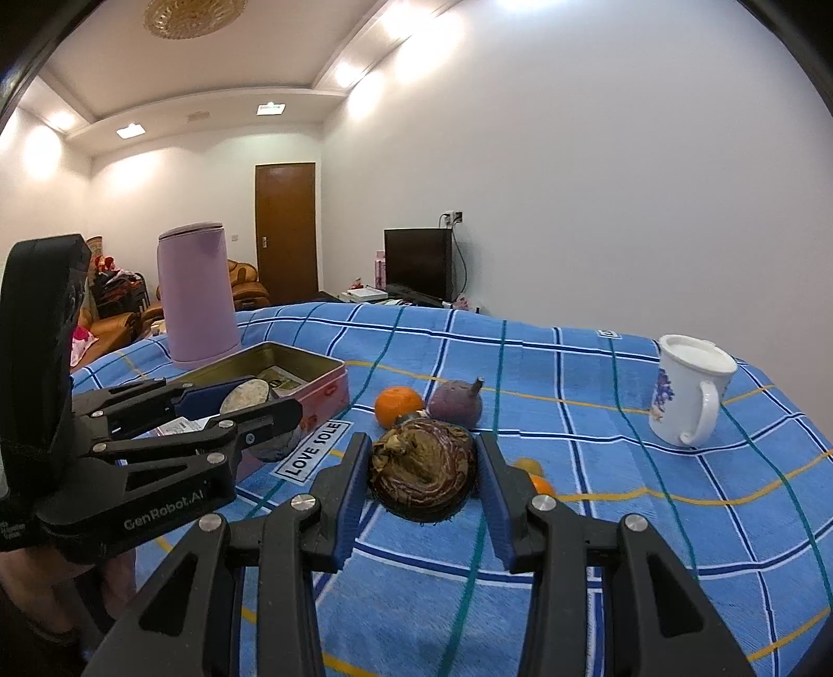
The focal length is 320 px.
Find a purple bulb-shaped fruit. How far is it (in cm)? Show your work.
Position in the image: (455, 403)
Edge pixels: (434, 391), (482, 406)
Size in pixels = sqrt((482 - 434)**2 + (406 - 391)**2) = 50 px
Physical size ~ 4.6 cm
Distance from the camera = focal length * physical size / size in pixels = 320 * 4.6 / 50 = 29.4 cm
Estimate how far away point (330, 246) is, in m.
3.857
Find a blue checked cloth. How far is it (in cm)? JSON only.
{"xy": [420, 600], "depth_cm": 13.9}
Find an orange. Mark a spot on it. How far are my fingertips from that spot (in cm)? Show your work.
Where the fingertips would meet: pixel (422, 446), depth ~ 12.9 cm
Orange: pixel (397, 400), depth ~ 29.3 cm
Forward = object depth - fingertip depth = 29.3 - 12.9 = 16.4 cm
Right of the fingertips ~ -2.2 cm
Down from the fingertips ~ 0.2 cm
Distance = sqrt(forward**2 + right**2 + down**2) = sqrt(16.4**2 + (-2.2)**2 + 0.2**2) = 16.5 cm
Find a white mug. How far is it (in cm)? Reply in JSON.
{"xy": [675, 391], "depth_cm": 24.0}
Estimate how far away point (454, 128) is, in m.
1.639
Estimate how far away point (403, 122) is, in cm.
204.3
